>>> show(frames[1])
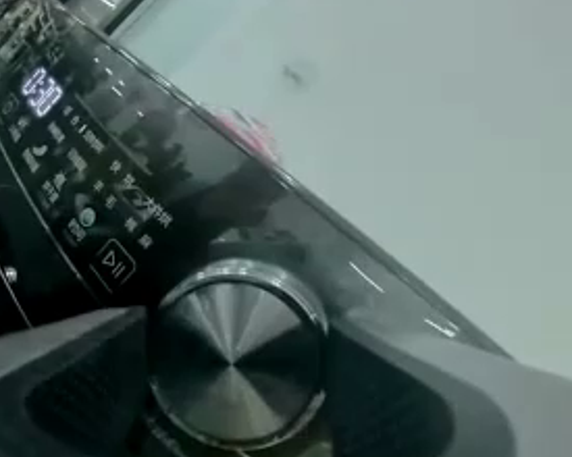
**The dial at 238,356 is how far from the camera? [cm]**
9.3

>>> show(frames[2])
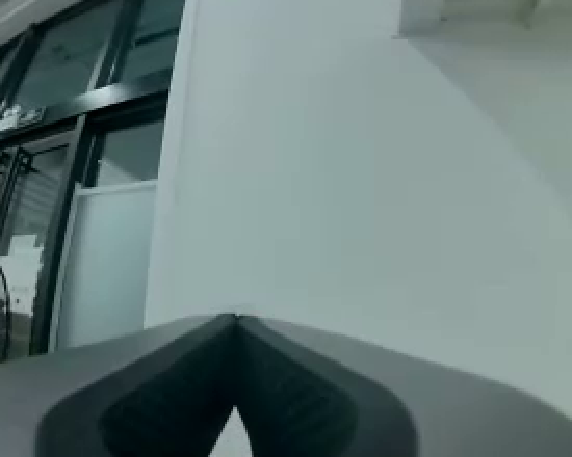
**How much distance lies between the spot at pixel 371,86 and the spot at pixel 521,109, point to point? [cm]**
62.0

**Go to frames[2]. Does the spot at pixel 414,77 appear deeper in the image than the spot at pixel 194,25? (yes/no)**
no

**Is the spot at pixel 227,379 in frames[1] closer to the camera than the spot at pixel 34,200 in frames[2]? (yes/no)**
yes

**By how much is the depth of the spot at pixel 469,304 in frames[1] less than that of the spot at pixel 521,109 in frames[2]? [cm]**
26.4

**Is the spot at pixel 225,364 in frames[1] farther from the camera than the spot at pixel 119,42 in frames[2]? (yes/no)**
no

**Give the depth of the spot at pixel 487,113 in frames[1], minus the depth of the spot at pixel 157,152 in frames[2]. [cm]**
-101.7

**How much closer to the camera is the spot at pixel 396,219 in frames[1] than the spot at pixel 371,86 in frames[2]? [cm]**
36.8

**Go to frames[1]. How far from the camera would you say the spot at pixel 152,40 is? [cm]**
141.1

